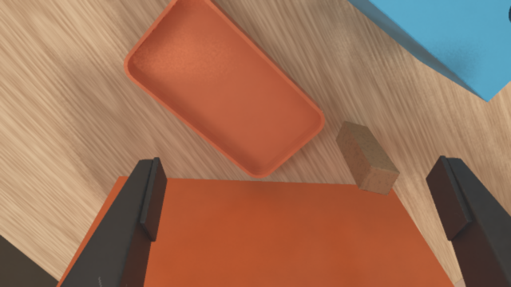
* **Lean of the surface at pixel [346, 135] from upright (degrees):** 0
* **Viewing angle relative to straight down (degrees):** 28
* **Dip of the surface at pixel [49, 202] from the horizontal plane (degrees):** 0
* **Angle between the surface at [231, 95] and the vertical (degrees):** 90
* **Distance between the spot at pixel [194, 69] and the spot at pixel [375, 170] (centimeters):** 12.4
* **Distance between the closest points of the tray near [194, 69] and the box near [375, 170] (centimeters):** 1.7
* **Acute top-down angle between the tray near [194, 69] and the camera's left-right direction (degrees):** 45
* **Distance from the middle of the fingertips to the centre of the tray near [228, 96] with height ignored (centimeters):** 3.1
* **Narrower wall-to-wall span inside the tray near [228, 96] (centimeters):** 6.2
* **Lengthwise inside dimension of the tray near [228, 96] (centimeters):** 11.5
